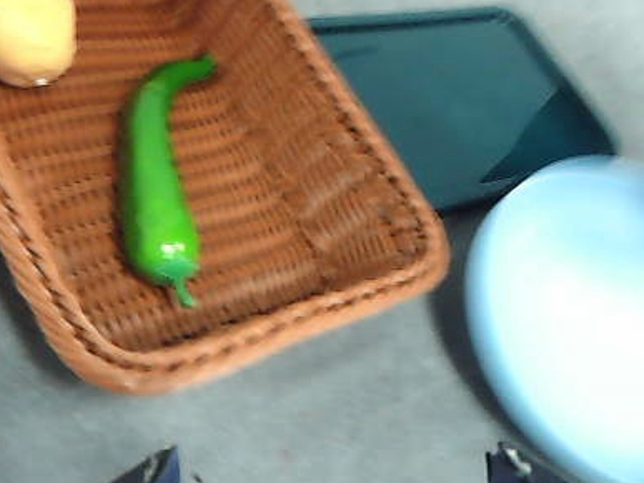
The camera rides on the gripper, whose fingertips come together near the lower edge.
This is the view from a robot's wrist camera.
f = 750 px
On which side, left or right, of the fingers is the slim glossy green pepper? Answer: left
Give the straight-line distance between the brown woven wicker basket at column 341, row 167 and the tool tip. Answer: about 278 millimetres
Vertically, in the gripper's view, how far is the slim glossy green pepper from the jaws' center line? Answer: 8 millimetres up
Estimate the distance from the camera to the slim glossy green pepper. Answer: about 343 millimetres
